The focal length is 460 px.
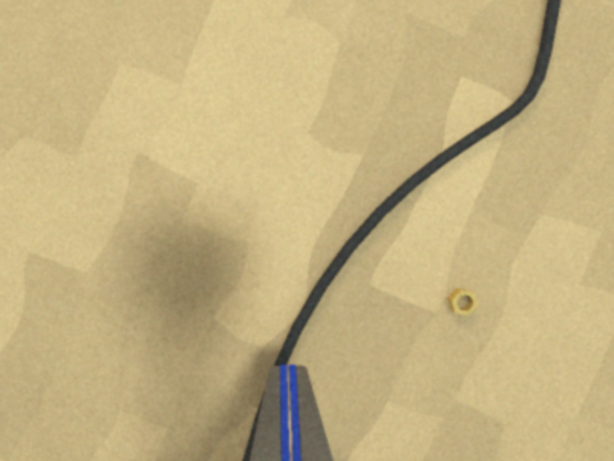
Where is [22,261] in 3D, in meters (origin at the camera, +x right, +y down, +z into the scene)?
(-0.118, 0.013, 0.182)

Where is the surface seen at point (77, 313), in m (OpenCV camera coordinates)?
(-0.096, 0.035, 0.185)

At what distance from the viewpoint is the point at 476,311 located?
0.20 metres

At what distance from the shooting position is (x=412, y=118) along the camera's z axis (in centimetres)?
18.7

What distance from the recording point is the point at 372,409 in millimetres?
198

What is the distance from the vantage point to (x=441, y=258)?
193 millimetres

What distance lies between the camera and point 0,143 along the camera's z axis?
0.18m

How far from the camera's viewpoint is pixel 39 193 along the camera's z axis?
0.18 meters

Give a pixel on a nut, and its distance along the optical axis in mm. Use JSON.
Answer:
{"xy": [467, 307], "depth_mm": 193}

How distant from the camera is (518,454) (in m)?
0.20

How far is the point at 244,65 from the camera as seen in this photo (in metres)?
0.18
